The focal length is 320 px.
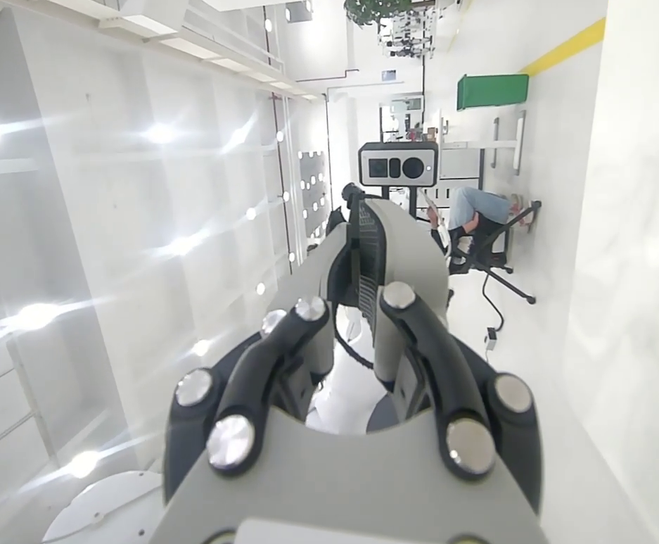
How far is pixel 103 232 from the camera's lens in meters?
4.192

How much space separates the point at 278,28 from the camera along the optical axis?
6.006 m

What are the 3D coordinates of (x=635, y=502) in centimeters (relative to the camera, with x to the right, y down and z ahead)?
(27.8, 20.4, 30.0)

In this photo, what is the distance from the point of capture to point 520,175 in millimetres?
2226

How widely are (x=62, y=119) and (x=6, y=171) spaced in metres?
0.807

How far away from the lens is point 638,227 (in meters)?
0.266

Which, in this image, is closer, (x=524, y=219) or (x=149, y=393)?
(x=524, y=219)

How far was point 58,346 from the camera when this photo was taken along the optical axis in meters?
4.171

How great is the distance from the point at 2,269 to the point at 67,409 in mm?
1812

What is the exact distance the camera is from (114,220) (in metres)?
4.295

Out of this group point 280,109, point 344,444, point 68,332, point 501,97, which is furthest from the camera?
point 280,109

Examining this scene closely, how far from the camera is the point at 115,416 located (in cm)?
462.9

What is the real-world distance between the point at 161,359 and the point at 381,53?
693.6 centimetres

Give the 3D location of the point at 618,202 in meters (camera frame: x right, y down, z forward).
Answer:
(0.296, -0.071, 0.290)

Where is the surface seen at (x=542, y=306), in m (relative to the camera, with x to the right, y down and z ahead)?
(1.414, 0.214, 2.021)

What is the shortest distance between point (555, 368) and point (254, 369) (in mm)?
2336

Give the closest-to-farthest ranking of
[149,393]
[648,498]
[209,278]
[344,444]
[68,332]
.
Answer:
[344,444] → [648,498] → [68,332] → [149,393] → [209,278]

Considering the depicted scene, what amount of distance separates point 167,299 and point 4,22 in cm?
369.8

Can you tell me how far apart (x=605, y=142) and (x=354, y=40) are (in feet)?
24.467

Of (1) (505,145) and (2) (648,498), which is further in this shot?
(1) (505,145)

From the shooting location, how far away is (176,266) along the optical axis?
5056 mm

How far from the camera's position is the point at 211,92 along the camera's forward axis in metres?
5.307

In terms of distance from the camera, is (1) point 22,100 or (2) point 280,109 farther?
(2) point 280,109
